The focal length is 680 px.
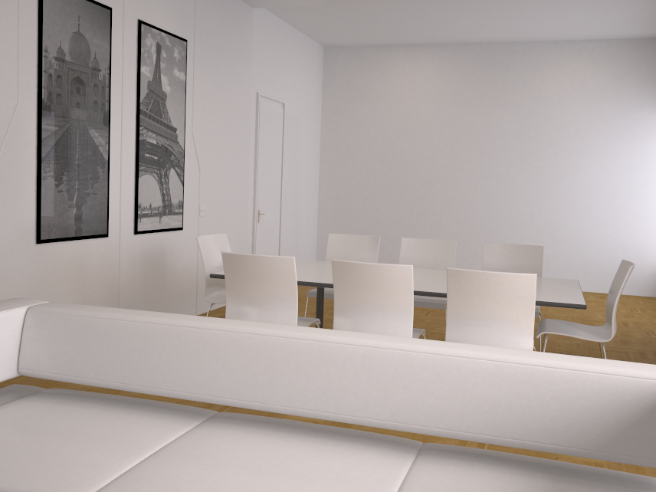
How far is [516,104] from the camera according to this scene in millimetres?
9648

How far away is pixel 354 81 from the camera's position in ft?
34.0

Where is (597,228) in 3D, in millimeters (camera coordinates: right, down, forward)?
(3758, -241, 9424)

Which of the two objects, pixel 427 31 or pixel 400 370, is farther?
pixel 427 31

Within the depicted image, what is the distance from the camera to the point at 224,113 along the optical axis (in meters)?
7.15

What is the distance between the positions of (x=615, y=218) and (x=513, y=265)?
15.0ft

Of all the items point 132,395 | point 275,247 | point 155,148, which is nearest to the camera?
point 132,395

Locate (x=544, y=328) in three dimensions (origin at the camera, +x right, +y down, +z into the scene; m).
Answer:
(1.41, 0.54, 4.41)

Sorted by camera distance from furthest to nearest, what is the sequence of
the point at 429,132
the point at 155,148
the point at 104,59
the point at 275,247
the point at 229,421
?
the point at 429,132, the point at 275,247, the point at 155,148, the point at 104,59, the point at 229,421

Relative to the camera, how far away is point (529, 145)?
31.6 ft

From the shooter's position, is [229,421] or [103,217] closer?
[229,421]

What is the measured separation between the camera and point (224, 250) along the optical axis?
5.41m

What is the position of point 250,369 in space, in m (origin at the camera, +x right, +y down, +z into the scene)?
(-0.26, 0.41, 2.26)

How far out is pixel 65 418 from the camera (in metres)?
2.33

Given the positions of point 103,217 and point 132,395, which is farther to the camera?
point 103,217

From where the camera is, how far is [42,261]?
4.73 m

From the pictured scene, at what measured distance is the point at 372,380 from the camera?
84.0 inches

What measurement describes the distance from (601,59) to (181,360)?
28.4ft

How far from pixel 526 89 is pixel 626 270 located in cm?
577

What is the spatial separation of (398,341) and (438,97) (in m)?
8.32

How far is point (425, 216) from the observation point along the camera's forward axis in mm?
10166

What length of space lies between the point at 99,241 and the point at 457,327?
2.97 m

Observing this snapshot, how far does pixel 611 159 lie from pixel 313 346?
8266 mm
